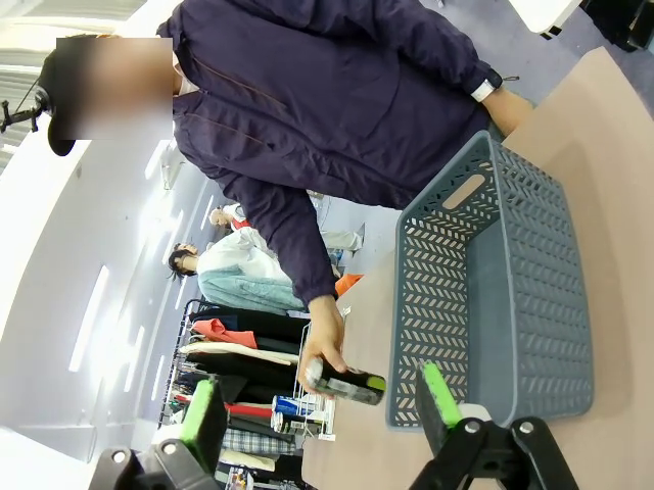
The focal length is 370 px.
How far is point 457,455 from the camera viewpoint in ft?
0.27

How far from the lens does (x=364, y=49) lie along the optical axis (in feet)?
1.59

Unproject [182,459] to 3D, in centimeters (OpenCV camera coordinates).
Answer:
(-3.7, 5.4, 8.4)

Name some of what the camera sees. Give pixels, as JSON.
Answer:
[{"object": "held can", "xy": [348, 386]}]

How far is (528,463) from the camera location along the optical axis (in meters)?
0.07

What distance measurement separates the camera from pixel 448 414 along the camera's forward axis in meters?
0.10

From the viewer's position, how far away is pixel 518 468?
0.266 feet

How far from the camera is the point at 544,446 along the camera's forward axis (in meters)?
0.08

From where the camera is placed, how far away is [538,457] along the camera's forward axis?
2.89 inches

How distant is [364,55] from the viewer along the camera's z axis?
487 mm
